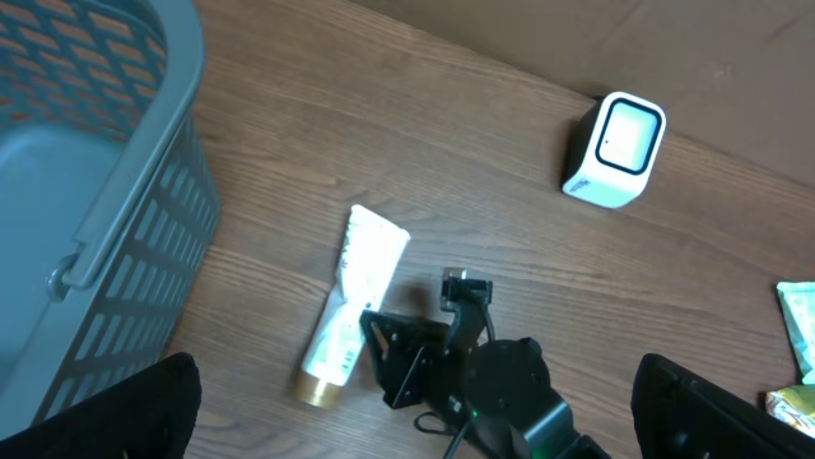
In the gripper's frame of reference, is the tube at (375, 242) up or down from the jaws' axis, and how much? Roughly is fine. For the arm to point straight at the tube at (375, 242), its up/down shift in gripper coordinates is 6 in down.
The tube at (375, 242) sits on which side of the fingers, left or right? In the photo, the tube at (375, 242) is found to the left of the gripper.
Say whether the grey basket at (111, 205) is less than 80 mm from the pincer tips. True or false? False
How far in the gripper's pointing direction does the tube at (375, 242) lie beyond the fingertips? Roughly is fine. The gripper's remaining advance to be level with the tube at (375, 242) is 13 in.
